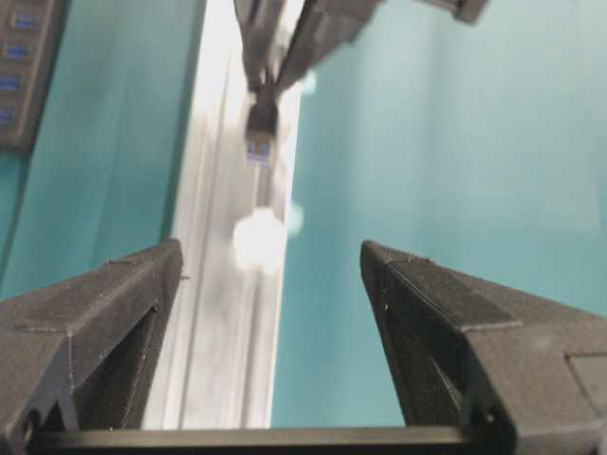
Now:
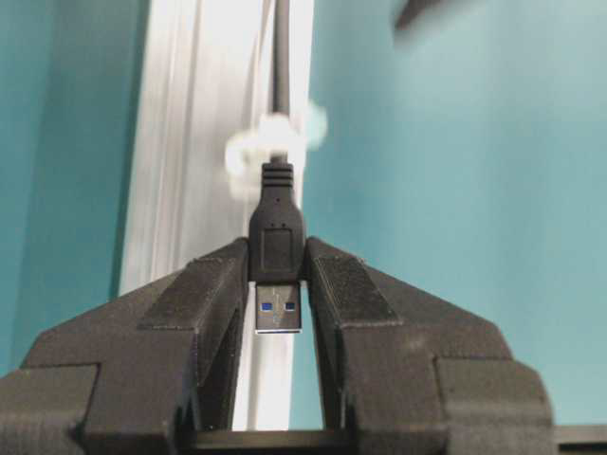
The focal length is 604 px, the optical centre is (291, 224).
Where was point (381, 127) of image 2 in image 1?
[340, 223]
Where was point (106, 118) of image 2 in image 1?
[149, 210]
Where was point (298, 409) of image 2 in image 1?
[274, 419]
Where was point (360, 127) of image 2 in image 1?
[325, 223]
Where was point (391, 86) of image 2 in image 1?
[347, 196]
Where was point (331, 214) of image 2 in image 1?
[303, 282]
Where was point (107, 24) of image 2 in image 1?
[153, 145]
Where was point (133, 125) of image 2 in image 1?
[167, 215]
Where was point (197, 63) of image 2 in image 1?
[215, 176]
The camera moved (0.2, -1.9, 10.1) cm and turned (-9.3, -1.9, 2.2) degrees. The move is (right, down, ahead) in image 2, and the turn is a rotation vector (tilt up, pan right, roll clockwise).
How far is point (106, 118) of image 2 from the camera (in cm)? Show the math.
In image 1: (149, 210)
Lens distortion: small
Corrected for the turn = (149, 210) rotated by (9.3, 1.9, -2.2) degrees = (166, 116)
Shift in x = 166 − 106 = 60 px
Pixels from centre = 166 − 291 = -125 px
Depth = (focal length × move right − pixels from centre × move ahead) / shift = (604 × 0.2 − (-125) × 10.1) / 60 = (120.8 − (-1262.5)) / 60 = 1383.3 / 60 = 23.1 cm
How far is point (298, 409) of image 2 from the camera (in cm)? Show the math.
In image 1: (274, 419)
Lens distortion: small
Corrected for the turn = (274, 419) rotated by (9.3, 1.9, -2.2) degrees = (300, 315)
Shift in y = 315 − 409 = -94 px
Pixels from centre = 315 − 224 = 91 px
Depth = (focal length × move down − pixels from centre × move ahead) / shift = (604 × (-1.9) − 91 × 10.1) / (-94) = (-1147.6 − 919.1) / (-94) = -2066.7 / (-94) = 22.0 cm
